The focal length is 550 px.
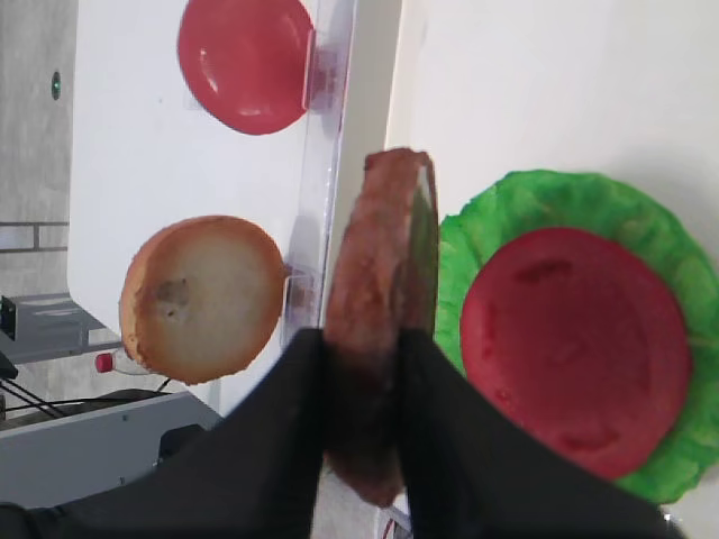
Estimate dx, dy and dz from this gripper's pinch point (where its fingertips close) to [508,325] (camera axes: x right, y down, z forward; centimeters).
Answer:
(5.4, 0.2, 7.8)

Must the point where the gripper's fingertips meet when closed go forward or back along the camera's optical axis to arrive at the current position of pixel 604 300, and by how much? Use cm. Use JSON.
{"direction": "forward", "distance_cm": 5.3}

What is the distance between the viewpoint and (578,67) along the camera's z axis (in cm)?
21.3

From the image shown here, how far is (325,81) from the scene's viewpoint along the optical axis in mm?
276

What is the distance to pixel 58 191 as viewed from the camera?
3348mm

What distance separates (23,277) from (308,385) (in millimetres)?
4241

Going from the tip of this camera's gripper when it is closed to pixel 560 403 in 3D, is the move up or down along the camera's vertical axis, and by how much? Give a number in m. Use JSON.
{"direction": "down", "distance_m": 0.026}

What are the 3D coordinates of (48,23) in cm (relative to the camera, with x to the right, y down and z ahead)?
(-193.9, -141.6, 341.3)

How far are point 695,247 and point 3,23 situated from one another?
5083mm

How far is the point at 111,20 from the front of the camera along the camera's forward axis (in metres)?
0.525

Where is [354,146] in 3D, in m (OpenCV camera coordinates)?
(-0.004, -0.053, 0.274)

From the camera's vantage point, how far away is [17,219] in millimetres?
3907

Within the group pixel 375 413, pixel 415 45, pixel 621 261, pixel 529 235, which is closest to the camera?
pixel 375 413

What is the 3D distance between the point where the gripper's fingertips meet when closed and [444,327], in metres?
0.110

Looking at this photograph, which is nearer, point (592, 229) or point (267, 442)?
point (267, 442)

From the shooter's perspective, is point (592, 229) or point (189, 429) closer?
point (592, 229)

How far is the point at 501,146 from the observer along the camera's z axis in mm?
237

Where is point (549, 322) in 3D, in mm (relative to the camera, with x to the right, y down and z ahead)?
(64, 24, 190)

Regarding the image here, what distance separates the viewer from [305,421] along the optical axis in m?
0.087

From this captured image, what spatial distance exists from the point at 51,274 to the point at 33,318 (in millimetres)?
2553

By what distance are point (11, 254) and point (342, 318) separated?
14.448ft

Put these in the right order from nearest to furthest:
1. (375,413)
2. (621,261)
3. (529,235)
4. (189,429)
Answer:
(375,413), (621,261), (529,235), (189,429)

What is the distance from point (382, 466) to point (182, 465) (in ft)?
0.168

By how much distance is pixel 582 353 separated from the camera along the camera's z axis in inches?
7.15

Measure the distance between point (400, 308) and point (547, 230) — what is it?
10.2cm

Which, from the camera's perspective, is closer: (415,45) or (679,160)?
(679,160)

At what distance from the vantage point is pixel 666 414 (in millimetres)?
163
